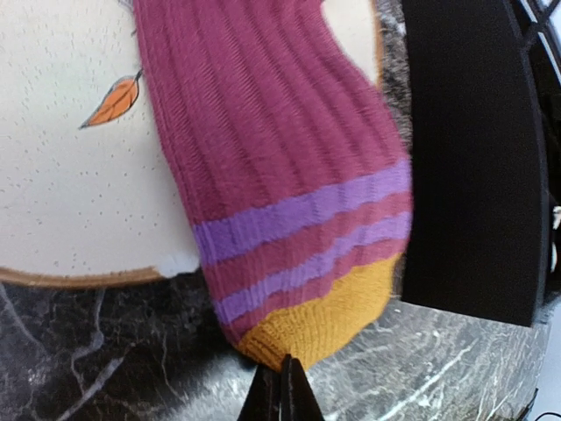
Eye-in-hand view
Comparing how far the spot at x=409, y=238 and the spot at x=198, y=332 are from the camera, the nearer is the spot at x=198, y=332.
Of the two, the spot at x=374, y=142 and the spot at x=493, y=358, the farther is the spot at x=493, y=358.
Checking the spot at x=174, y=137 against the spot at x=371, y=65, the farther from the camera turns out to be the spot at x=371, y=65.
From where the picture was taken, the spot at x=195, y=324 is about 98 millimetres away.
